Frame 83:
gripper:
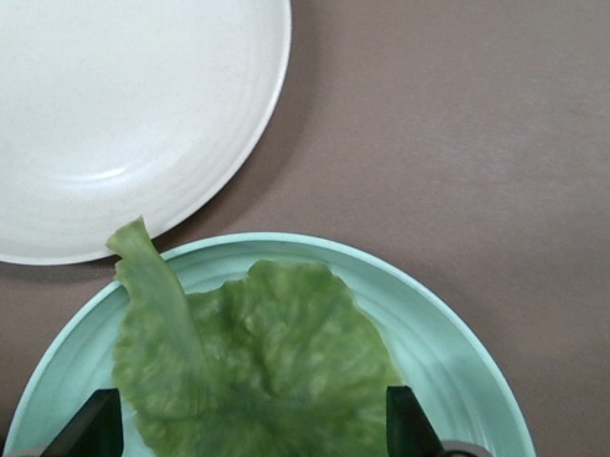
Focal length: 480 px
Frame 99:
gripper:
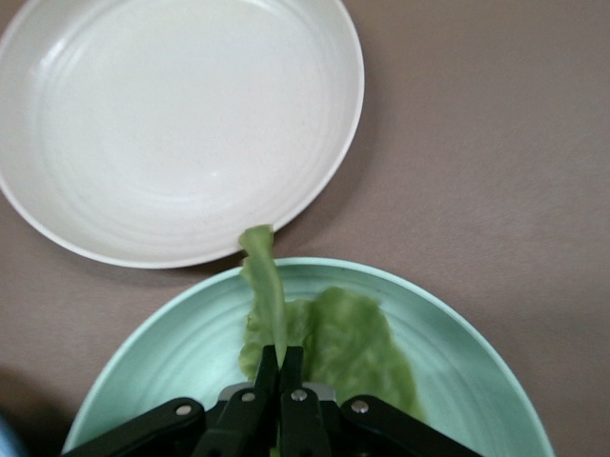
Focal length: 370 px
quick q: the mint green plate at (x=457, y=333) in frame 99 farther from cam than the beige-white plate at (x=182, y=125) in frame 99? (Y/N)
N
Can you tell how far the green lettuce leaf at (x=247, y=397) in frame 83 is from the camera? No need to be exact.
Around 19 centimeters.
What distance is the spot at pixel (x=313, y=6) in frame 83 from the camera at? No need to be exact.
Looks like 23 centimeters.
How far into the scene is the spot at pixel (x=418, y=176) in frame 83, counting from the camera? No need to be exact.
The depth is 21 centimeters.
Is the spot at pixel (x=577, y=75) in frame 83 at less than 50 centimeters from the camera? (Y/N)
Y
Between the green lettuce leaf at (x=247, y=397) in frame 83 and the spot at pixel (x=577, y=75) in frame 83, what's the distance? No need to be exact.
Best guess: 20 centimeters.
